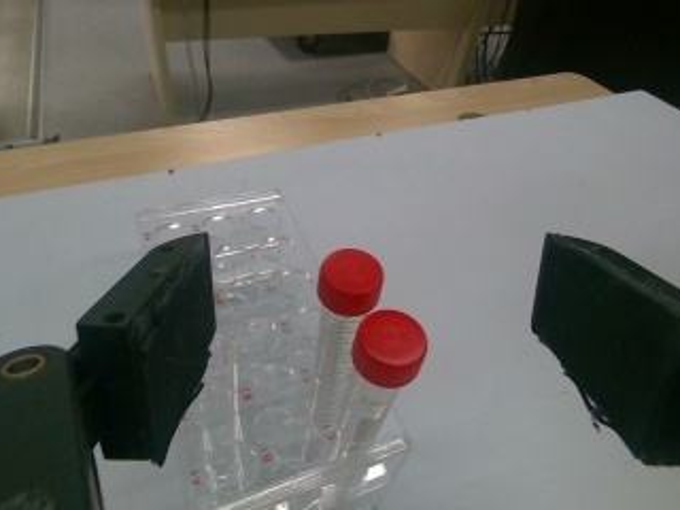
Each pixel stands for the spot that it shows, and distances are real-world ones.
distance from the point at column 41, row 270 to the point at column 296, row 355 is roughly 20.6 centimetres
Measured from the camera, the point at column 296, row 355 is 19.0 centimetres away.
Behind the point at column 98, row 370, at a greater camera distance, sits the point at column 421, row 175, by 35.0 centimetres.
